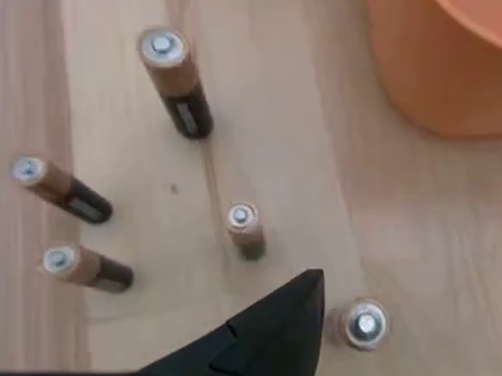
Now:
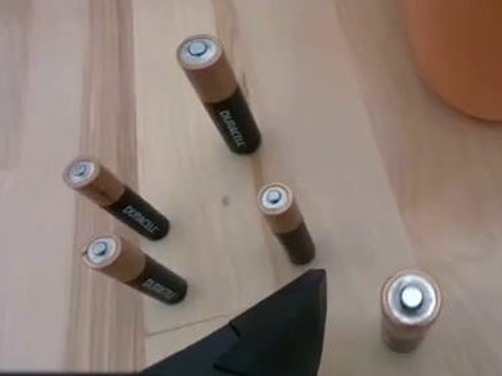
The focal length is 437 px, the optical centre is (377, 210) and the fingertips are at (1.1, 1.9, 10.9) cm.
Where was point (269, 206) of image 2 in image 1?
[236, 224]
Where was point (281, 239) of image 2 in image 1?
[239, 244]
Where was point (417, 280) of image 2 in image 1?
[371, 309]
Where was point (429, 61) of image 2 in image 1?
[394, 77]
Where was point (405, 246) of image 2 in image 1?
[351, 245]
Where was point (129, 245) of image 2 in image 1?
[86, 251]
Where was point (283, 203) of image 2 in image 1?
[249, 222]
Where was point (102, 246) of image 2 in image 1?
[61, 256]
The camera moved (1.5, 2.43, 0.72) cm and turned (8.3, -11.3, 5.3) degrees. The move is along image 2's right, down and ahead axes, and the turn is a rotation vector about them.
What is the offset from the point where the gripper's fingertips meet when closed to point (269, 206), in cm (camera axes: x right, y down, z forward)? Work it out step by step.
Same point in image 1: (236, 224)
Lens distortion: small
With the camera's turn undone = (236, 224) rotated by (-8.3, 11.3, -5.3) degrees = (330, 295)
Parallax in y = 295 - 206 = 89 px
Pixels from centre = 295 - 210 = 85 px
Depth = (focal length · move down - pixels from centre · move ahead) / parallax = (437 · 2.43 - 85 · 0.72) / 89 = (1061.91 - 61.2) / 89 = 1000.71 / 89 = 11.2 cm
Right of the camera = (x - centre x) · depth / focal length = (269 - 377) · 11.2 / 437 = -2.8 cm
Down from the camera = (y - centre y) · depth / focal length = (206 - 210) · 11.2 / 437 = -0.1 cm
From the fingertips = (right, down, depth) - fingertips = (-2.8, -0.1, 11.2) - (1.1, 1.9, 10.9) = (-3.9, -2.0, 0.3) cm
Between the fingers? maybe
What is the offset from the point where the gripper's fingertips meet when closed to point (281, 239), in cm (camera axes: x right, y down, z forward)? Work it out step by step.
Same point in image 1: (239, 244)
Lens distortion: small
With the camera's turn undone = (239, 244) rotated by (-8.3, 11.3, -5.3) degrees = (334, 315)
Parallax in y = 315 - 239 = 76 px
Pixels from centre = 315 - 210 = 105 px
Depth = (focal length · move down - pixels from centre · move ahead) / parallax = (437 · 2.43 - 105 · 0.72) / 76 = (1061.91 - 75.6) / 76 = 986.31 / 76 = 13.0 cm
Right of the camera = (x - centre x) · depth / focal length = (281 - 377) · 13.0 / 437 = -2.9 cm
Down from the camera = (y - centre y) · depth / focal length = (239 - 210) · 13.0 / 437 = 0.9 cm
From the fingertips = (right, down, depth) - fingertips = (-2.9, 0.9, 13.0) - (1.1, 1.9, 10.9) = (-4.0, -1.0, 2.1) cm
Between the fingers? no
